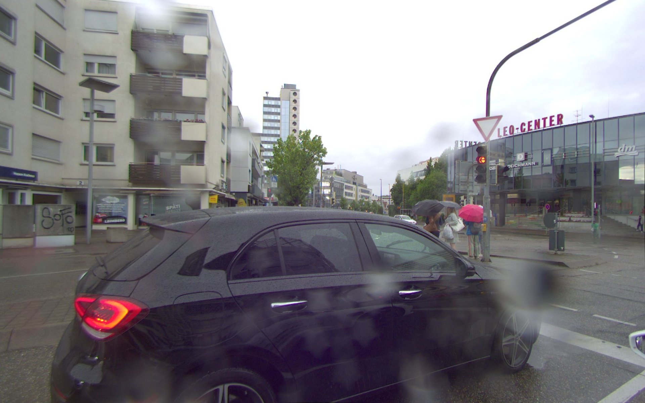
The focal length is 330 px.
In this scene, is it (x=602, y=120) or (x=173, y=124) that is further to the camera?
(x=602, y=120)

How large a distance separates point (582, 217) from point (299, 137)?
109 feet

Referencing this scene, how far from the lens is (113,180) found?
21418 mm

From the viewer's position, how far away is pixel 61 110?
2093 centimetres

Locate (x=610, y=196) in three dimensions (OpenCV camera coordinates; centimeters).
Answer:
(3372, -78, 3907)

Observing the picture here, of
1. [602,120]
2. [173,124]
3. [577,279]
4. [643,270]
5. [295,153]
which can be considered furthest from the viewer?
[602,120]

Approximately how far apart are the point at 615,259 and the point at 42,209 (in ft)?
65.8

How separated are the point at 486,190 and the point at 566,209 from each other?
15964mm

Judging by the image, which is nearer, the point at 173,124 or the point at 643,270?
the point at 643,270

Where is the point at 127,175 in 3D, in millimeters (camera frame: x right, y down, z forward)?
(-12637, -1723, 21170)

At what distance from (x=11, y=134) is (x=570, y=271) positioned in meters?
24.5

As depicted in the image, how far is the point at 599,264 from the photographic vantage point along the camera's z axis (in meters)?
9.97

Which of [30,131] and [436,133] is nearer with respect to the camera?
[436,133]

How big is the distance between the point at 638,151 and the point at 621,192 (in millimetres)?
6608

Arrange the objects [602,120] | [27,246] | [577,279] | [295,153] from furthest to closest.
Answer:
[602,120] > [295,153] > [27,246] > [577,279]

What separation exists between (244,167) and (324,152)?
25.8 feet

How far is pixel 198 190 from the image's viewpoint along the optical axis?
22022 mm

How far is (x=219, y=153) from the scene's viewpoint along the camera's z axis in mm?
26587

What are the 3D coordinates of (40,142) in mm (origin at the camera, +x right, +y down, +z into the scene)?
(-16619, -3465, 19308)

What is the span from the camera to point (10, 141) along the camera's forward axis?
16969 millimetres

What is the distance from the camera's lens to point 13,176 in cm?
1715

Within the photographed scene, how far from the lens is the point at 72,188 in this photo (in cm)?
2129

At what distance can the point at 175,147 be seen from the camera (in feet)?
76.6
